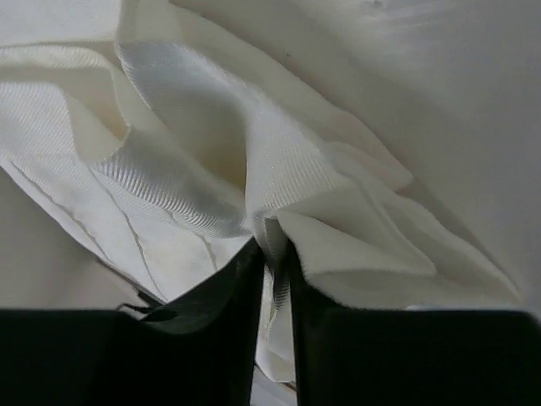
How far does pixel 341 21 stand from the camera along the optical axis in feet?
0.219

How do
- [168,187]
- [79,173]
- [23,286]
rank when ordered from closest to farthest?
[168,187] < [79,173] < [23,286]

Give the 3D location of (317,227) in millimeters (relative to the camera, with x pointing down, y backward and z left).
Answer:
(6, -100, -12)

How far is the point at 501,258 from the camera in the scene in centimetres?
8.3

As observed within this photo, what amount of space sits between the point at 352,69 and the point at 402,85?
10 millimetres

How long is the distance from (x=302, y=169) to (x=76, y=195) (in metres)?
0.113

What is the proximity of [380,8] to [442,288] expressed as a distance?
69mm

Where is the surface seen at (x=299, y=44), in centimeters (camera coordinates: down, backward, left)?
(-3.1, -7.6, -0.6)

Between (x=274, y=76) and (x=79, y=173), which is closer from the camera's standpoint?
(x=274, y=76)

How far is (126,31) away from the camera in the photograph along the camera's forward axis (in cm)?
9.1

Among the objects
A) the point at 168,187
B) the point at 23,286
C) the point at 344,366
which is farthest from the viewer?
the point at 23,286

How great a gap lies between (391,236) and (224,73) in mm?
55

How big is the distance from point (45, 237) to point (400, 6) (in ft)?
2.815

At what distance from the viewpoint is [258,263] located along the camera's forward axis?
0.124 metres

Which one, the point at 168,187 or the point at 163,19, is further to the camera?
the point at 168,187

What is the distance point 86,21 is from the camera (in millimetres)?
109

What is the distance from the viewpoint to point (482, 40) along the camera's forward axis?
5.3 cm

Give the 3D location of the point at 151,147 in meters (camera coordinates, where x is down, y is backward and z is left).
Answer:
(-0.015, -0.109, 0.032)

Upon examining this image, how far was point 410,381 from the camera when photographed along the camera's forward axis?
0.099ft

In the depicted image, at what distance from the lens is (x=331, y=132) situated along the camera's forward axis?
86mm

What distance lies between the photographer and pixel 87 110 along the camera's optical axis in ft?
0.389

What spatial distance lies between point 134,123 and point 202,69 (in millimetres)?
29

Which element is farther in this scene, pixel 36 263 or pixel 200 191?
pixel 36 263
